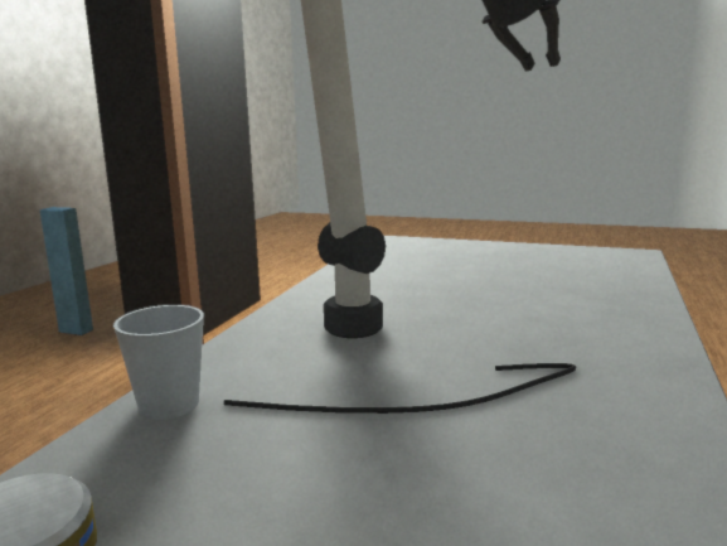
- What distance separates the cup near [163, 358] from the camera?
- about 495 millimeters
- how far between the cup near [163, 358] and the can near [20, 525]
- about 179 millimeters
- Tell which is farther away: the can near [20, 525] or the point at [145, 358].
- the point at [145, 358]
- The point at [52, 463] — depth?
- about 454 millimeters
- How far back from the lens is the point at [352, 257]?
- about 662 millimeters
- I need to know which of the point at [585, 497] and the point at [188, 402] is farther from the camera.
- the point at [188, 402]
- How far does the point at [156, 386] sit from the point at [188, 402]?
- about 35 millimeters
